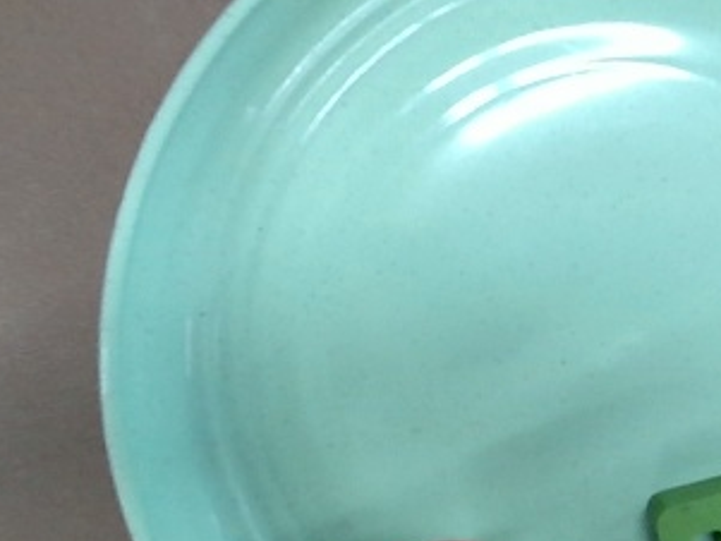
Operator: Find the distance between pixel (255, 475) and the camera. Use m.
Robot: Somewhere near 0.192 m.
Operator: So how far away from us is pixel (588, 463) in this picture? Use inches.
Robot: About 7.4 in.
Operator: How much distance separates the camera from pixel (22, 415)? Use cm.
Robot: Estimated at 20.7 cm.
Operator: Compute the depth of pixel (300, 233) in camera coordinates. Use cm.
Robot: 19.1 cm, roughly.
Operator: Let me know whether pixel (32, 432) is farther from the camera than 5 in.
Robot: Yep.
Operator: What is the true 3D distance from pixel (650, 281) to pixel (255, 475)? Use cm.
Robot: My estimate is 8.9 cm.
